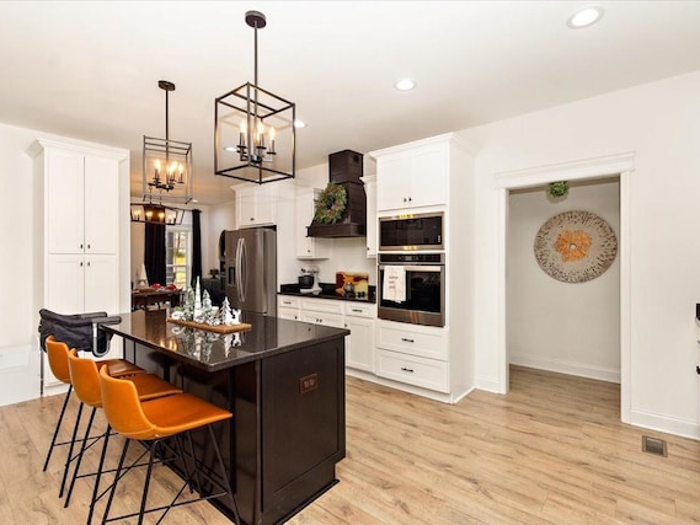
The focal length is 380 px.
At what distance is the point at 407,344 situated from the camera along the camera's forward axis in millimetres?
3769

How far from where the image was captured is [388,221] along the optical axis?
3.92 meters

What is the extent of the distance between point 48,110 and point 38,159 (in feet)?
2.28

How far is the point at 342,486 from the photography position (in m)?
2.27

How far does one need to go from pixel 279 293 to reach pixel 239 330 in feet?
9.05

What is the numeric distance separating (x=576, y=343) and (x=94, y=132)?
589cm

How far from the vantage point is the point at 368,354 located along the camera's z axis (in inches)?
164

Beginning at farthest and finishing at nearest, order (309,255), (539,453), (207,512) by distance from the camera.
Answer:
1. (309,255)
2. (539,453)
3. (207,512)

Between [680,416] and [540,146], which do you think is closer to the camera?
[680,416]

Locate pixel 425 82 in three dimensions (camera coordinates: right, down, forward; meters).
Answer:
(0.60, -1.42, 2.98)

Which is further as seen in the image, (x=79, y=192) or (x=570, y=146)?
(x=79, y=192)

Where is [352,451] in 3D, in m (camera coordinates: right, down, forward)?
(0.02, 1.34, 2.68)

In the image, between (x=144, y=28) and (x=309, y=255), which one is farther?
(x=309, y=255)

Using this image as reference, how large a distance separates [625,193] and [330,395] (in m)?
2.85

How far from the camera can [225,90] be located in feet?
10.3

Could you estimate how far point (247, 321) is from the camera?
2.69 m

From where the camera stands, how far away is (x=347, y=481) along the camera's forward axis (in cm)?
232

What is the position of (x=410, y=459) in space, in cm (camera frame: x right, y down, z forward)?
(41, 134, 257)

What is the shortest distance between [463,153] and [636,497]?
294cm

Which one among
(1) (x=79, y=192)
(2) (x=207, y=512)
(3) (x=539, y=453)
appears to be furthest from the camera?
(1) (x=79, y=192)

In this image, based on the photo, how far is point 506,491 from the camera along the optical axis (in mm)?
2195

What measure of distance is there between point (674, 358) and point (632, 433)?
66 centimetres

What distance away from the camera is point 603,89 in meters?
3.03
